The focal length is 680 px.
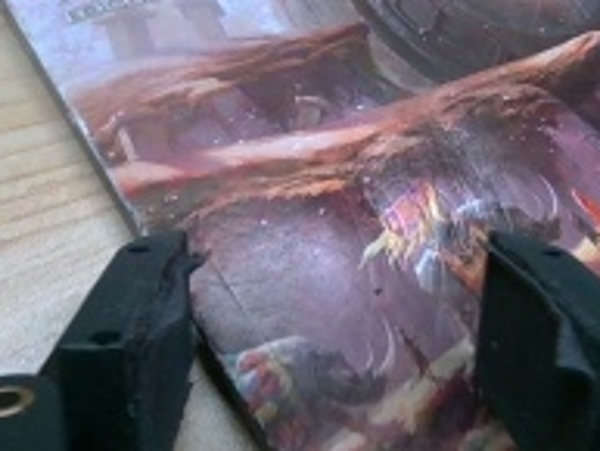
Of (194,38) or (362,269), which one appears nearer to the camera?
(362,269)

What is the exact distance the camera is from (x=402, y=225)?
0.363 ft

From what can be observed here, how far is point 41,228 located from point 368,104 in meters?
0.065

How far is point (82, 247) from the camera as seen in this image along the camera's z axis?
0.387ft

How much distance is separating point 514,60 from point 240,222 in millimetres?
82

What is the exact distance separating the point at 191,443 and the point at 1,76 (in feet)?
0.284

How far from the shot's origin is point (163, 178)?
0.109m

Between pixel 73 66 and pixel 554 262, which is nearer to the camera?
pixel 554 262

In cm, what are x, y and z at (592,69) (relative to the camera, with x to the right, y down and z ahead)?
(6.5, -3.5, 15.5)

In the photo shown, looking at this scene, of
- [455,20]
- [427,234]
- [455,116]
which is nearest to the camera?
[427,234]

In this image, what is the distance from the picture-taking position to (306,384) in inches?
3.61

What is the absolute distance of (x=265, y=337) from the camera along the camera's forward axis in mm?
94

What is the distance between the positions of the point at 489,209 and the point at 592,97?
0.049 metres

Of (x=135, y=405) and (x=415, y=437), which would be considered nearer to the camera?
(x=135, y=405)

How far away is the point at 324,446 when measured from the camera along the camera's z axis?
0.289 ft

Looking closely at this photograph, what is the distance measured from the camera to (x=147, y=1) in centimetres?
14.4

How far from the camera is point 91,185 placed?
126 mm

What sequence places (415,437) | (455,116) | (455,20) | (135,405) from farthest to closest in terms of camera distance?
(455,20) > (455,116) > (415,437) > (135,405)

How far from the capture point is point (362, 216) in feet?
0.362

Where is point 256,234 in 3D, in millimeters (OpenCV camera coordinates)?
(-7, 1, 103)

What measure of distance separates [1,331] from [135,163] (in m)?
0.036

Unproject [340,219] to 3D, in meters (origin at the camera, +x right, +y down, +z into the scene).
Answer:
(0.006, -0.001, 0.109)

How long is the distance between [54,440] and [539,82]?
4.94 inches
